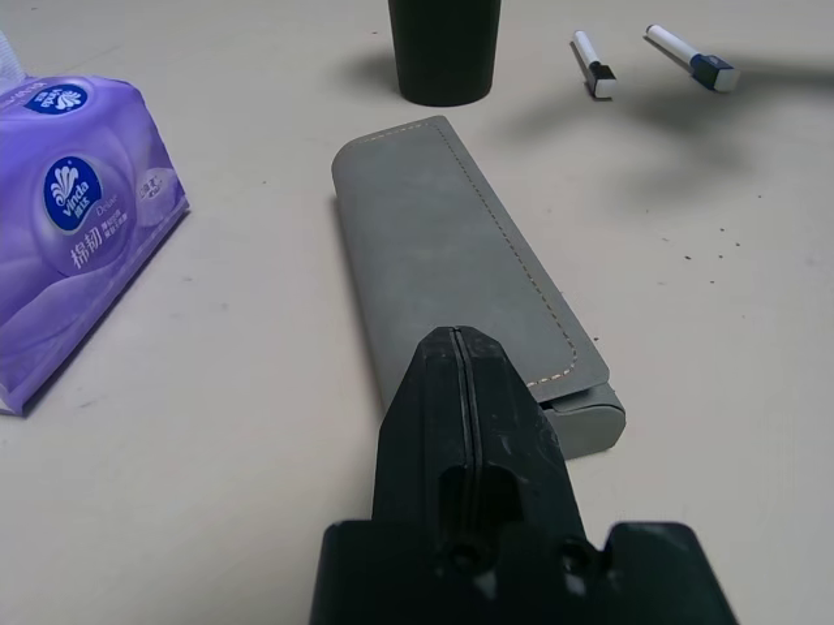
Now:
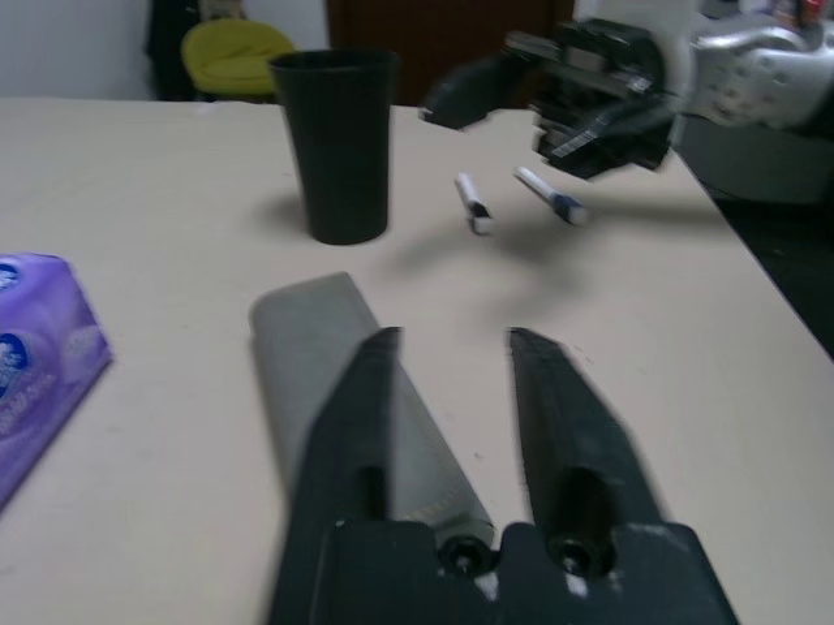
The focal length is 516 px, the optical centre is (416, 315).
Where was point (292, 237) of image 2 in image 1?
[379, 97]
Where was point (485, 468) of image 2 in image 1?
[604, 352]
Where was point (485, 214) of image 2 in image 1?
[609, 75]
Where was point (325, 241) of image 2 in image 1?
[416, 102]
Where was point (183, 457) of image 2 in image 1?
[260, 312]
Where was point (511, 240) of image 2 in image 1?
[641, 106]
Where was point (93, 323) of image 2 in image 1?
[169, 166]
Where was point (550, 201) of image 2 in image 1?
[688, 64]
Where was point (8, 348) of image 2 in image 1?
[76, 174]
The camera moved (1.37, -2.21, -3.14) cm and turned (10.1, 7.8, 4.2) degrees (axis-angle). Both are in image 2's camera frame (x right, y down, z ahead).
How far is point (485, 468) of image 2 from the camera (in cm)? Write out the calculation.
In image 1: (604, 352)
Lens distortion: small
With the camera's turn undone = (604, 352) rotated by (-10.1, -7.8, -4.2) degrees = (537, 431)
Shift in x = 537 - 485 = 52 px
Pixels from centre = 537 - 416 = 121 px
Depth = (focal length * move right - pixels from centre * move ahead) / shift = (516 * 1.37 - 121 * (-3.14)) / 52 = (706.92 - (-379.94)) / 52 = 1086.86 / 52 = 20.9 cm
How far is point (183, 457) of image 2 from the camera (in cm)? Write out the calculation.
In image 1: (260, 312)
Lens distortion: small
With the camera's turn undone = (260, 312) rotated by (-10.1, -7.8, -4.2) degrees = (180, 421)
Shift in y = 421 - 457 = -36 px
Pixels from centre = 421 - 315 = 106 px
Depth = (focal length * move down - pixels from centre * move ahead) / shift = (516 * (-2.21) - 106 * (-3.14)) / (-36) = (-1140.36 - (-332.84)) / (-36) = -807.52 / (-36) = 22.4 cm
